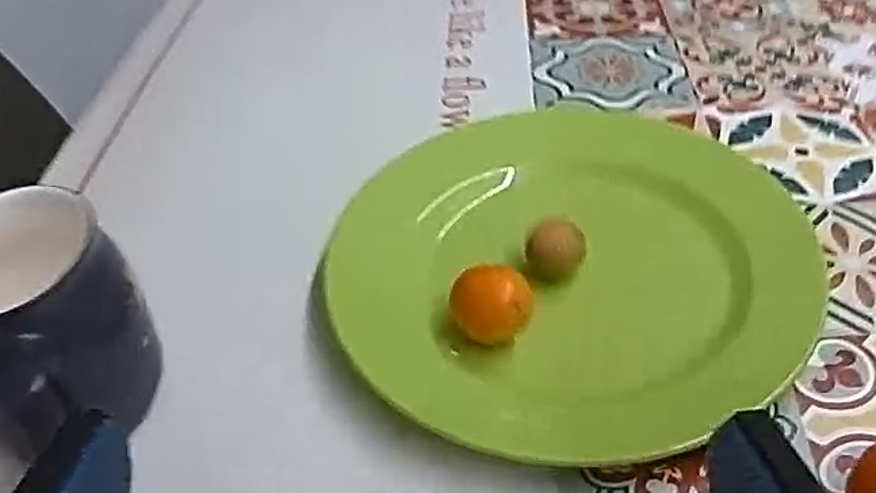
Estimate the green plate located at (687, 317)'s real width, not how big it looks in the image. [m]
Approximately 0.215 metres
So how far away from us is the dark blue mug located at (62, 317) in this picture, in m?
Approximately 0.277 metres
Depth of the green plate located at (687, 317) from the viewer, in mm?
Approximately 341 millimetres
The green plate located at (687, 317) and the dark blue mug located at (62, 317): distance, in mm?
Approximately 250 millimetres
